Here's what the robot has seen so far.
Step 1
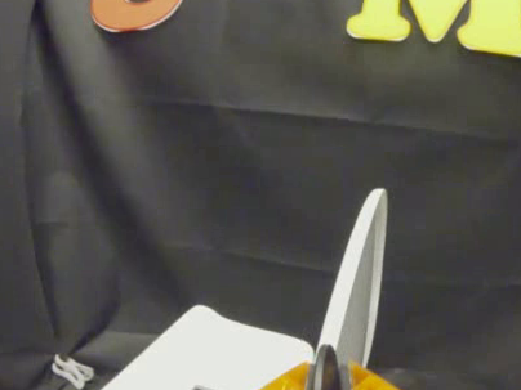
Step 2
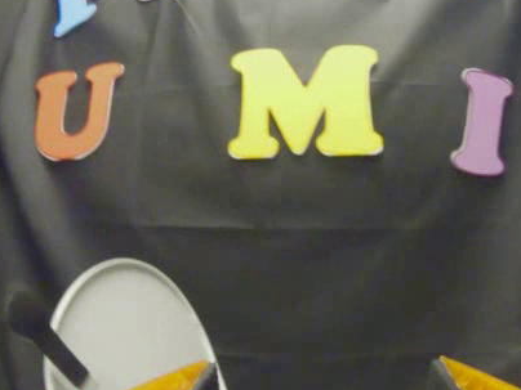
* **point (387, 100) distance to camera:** 100.3 cm
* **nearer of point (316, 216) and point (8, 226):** Point (316, 216)
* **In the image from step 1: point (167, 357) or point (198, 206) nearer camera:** Point (167, 357)
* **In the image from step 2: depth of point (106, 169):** 118.6 cm
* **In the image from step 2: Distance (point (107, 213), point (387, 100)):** 86.8 cm
